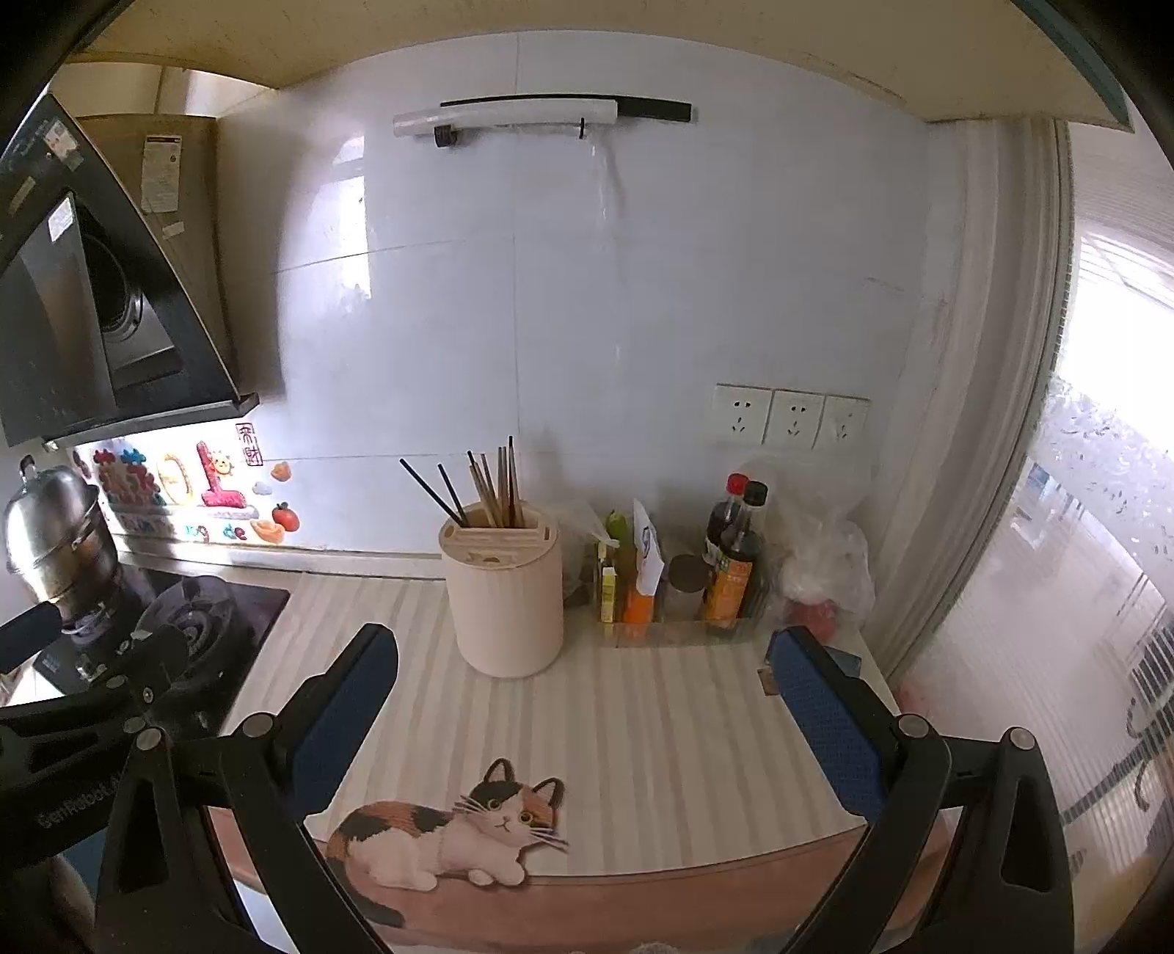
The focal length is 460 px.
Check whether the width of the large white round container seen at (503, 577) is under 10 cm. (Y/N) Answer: N
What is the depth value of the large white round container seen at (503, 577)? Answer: approximately 44.7 cm
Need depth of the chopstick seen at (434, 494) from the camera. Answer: approximately 60.8 cm
